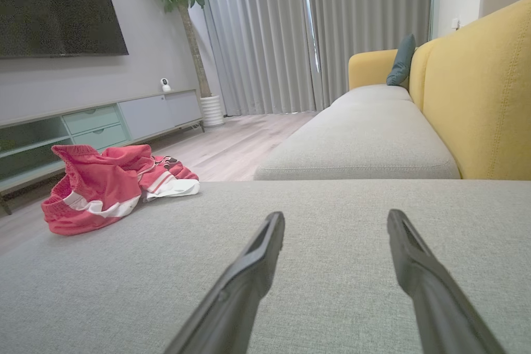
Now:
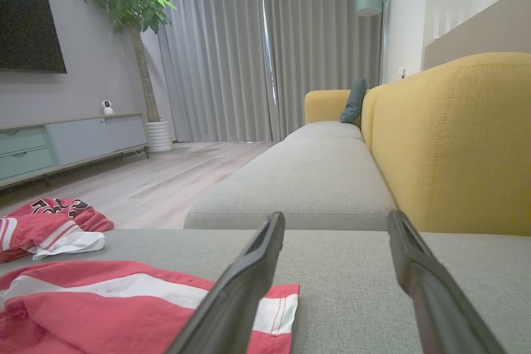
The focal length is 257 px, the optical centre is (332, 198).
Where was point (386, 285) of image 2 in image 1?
[458, 216]
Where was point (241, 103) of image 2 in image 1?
[284, 73]
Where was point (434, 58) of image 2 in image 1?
[494, 3]
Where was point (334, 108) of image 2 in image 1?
[380, 70]
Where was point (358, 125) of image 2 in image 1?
[406, 87]
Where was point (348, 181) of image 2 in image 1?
[404, 137]
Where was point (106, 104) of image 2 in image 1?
[164, 82]
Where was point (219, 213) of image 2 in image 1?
[284, 169]
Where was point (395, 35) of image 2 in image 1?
out of view
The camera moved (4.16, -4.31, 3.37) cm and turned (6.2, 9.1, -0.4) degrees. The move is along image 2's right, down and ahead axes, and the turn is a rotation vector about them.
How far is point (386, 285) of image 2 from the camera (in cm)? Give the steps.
Same point in image 1: (458, 216)
Lens distortion: small
With the camera's turn undone = (458, 216) rotated by (-6.2, -9.1, 0.4) degrees = (412, 243)
Parallax in y = 243 - 285 = -42 px
Pixels from centre = 243 - 198 = 45 px
Depth = (focal length · move down - pixels from centre · move ahead) / parallax = (257 · (-4.31) - 45 · 3.37) / (-42) = (-1107.67 - 151.65) / (-42) = -1259.32 / (-42) = 30.0 cm
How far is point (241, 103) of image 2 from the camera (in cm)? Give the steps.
Same point in image 1: (284, 73)
Lens distortion: small
With the camera's turn undone = (284, 73) rotated by (-6.2, -9.1, 0.4) degrees = (244, 101)
Parallax in x = 244 - 241 = 3 px, too small to triangulate
Estimated depth ≈ 368.2 cm
